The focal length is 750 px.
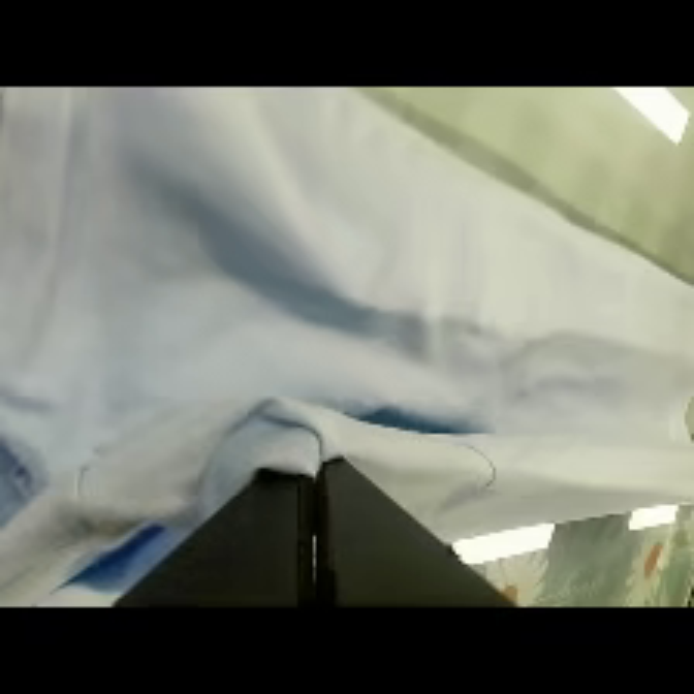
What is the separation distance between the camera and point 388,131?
29.6 centimetres

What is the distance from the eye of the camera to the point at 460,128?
324 mm

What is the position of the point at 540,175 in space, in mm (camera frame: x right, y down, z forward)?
(110, -94, 379)

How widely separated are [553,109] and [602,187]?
7.8 centimetres

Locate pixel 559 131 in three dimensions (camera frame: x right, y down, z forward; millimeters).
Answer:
(120, -116, 379)

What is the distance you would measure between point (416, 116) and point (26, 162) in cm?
16.2

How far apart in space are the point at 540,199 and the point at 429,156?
0.316 feet

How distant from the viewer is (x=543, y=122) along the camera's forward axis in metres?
0.367

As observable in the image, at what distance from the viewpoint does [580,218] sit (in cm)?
42.0

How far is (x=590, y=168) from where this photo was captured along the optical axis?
412mm

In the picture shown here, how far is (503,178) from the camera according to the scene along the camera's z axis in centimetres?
35.8

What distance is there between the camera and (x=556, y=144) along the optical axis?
14.99 inches

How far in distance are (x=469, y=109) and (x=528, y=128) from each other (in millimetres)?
50

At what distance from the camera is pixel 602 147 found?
0.414 m

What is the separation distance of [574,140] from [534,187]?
0.039 meters

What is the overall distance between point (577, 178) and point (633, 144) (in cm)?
6.3

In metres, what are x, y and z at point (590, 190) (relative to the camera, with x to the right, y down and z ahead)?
(0.150, -0.095, 0.419)

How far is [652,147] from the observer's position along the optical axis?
1.500 ft
